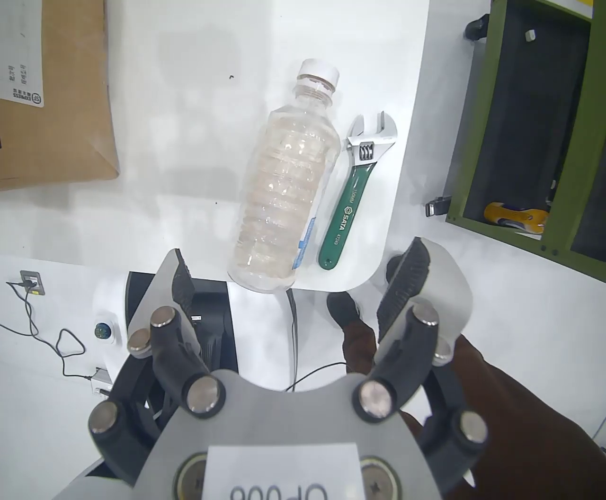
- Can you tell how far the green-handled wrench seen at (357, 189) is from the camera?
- 0.215 meters
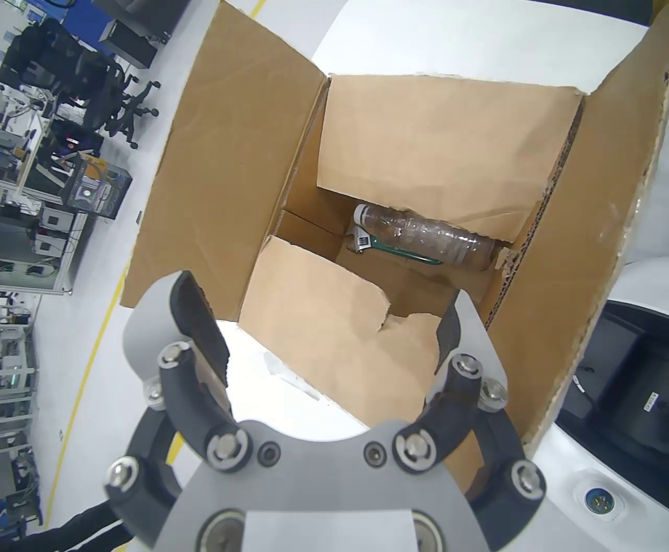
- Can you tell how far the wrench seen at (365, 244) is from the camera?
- 0.388 meters
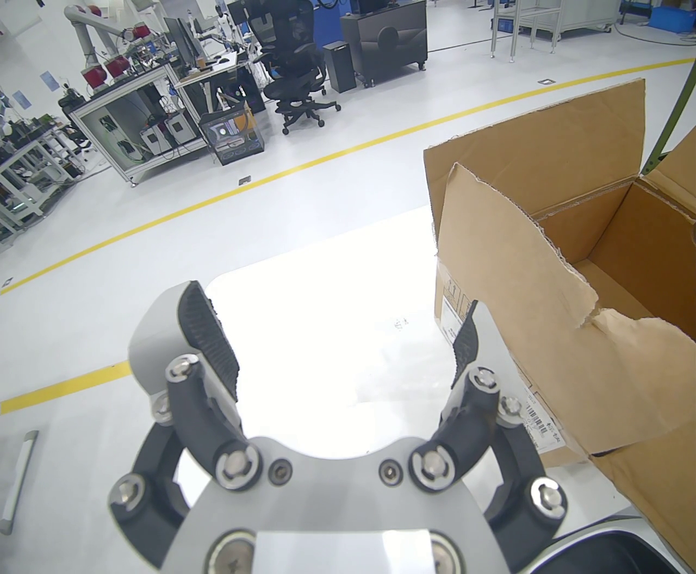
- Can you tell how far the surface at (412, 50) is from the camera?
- 2.870 meters
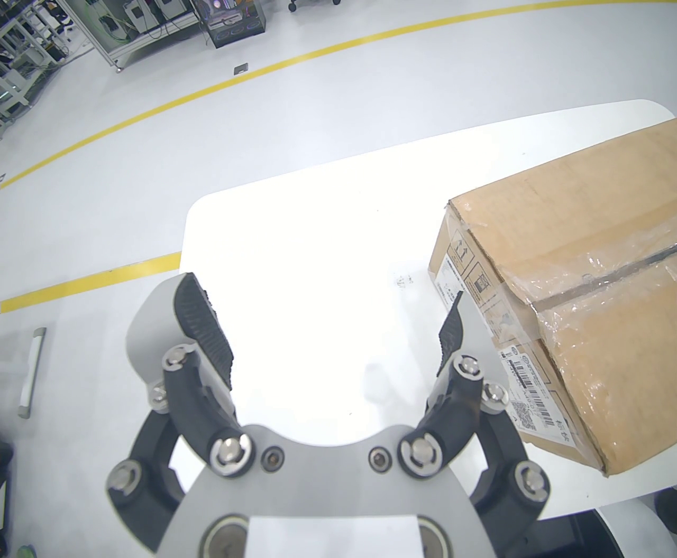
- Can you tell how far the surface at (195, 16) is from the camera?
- 2.084 meters
